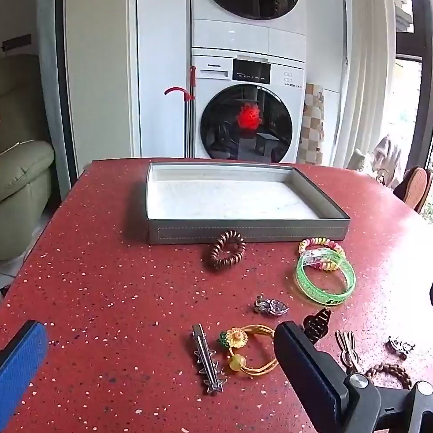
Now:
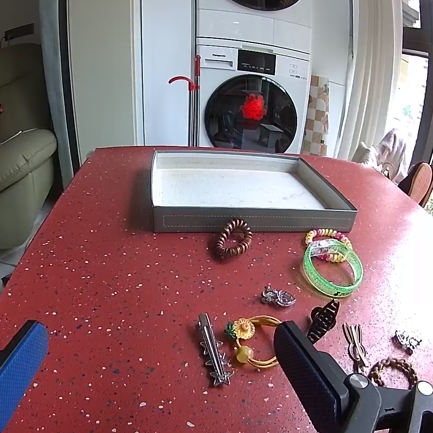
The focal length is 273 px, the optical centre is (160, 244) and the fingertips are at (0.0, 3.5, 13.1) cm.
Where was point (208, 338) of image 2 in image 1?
[201, 348]
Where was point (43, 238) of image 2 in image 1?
[41, 250]
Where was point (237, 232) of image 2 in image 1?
[231, 243]
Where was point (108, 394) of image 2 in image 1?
[105, 402]
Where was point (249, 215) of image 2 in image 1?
[243, 226]
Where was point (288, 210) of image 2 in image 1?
[281, 220]
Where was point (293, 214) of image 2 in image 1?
[286, 224]
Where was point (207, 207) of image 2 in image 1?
[201, 219]
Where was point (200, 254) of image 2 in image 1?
[195, 265]
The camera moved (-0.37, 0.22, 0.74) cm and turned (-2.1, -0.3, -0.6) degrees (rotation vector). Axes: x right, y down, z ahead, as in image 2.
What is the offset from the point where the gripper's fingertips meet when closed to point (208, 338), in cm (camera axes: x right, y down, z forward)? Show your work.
Match in image 1: (201, 348)
Lens distortion: small
Corrected for the turn = (201, 348) rotated by (2.1, 0.3, 0.6) degrees = (201, 337)
Parallax in x = 201 − 208 = -7 px, too small to triangulate
Depth ≈ 20.5 cm
Right of the camera ≈ 3.8 cm
Down from the camera ≈ 7.5 cm
From the fingertips = (right, down, depth) − fingertips = (3.8, 7.5, 20.5) − (0.0, 3.5, 13.1) = (3.8, 4.0, 7.4) cm
If I closed now, would that point be between the fingertips? no
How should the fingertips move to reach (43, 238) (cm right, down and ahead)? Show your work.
Match in image 1: (41, 250)
Lens distortion: small
Corrected for the turn = (41, 250) rotated by (2.1, 0.3, 0.6) degrees = (43, 239)
Parallax in y = 239 − 238 = 1 px, too small to triangulate
Depth ≈ 33.3 cm
Right of the camera ≈ -15.3 cm
Down from the camera ≈ -0.7 cm
From the fingertips = (right, down, depth) − fingertips = (-15.3, -0.7, 33.3) − (0.0, 3.5, 13.1) = (-15.3, -4.2, 20.2) cm
If I closed now, would that point be between the fingertips? no
